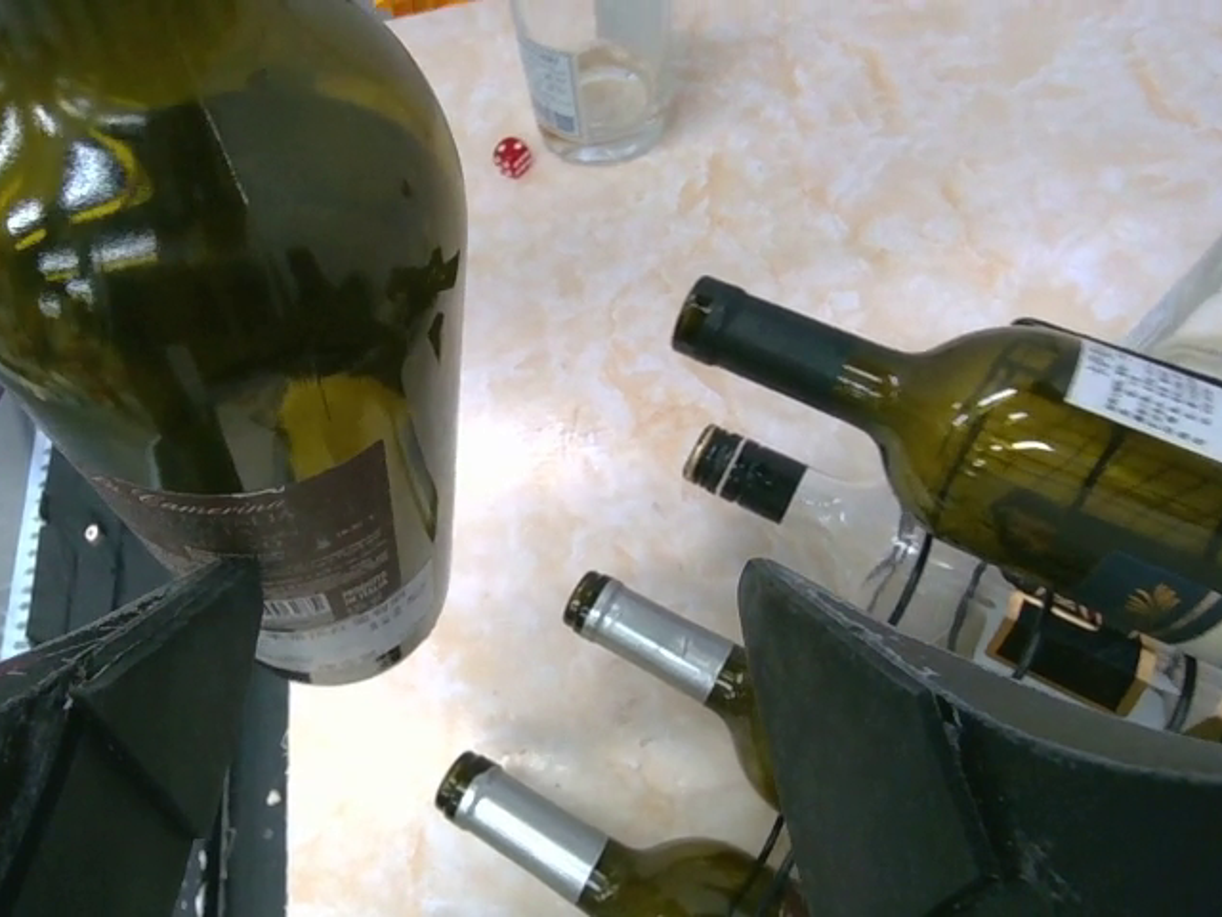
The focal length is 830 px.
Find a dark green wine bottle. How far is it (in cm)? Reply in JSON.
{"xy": [1112, 476], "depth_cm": 22.5}
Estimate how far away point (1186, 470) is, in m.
0.217
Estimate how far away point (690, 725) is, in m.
0.385
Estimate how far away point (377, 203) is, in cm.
10.5
